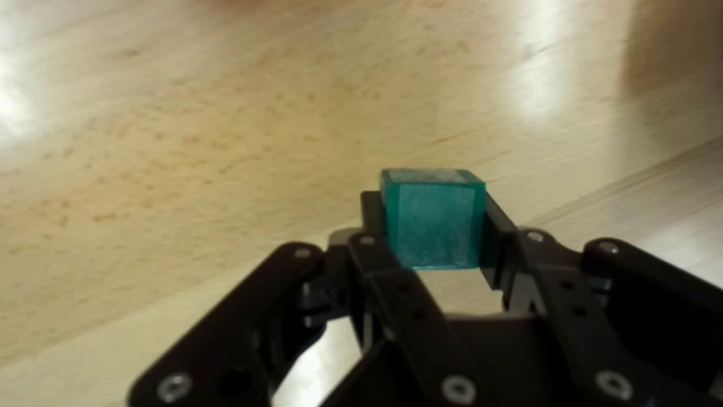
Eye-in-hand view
Roughly how far is the point at 214,207 from the green block at 434,226 in the actual scene? [cm] Leave out the unit.
Answer:
10.4
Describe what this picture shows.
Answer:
A black robot gripper is holding a teal-green block above a light wooden surface.
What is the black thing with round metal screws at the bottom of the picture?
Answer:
A robot gripper
Judge whether the point at 556,95 lies more than 40 cm away from the camera.
Answer:
no
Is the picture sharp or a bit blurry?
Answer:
It is a bit blurry, with soft detail on the surface and the gripper.
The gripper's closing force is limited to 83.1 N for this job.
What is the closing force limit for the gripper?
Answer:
The closing force limit is 83.1 N.
The point at 608,239 further away than the point at 303,89?
Answer:
no
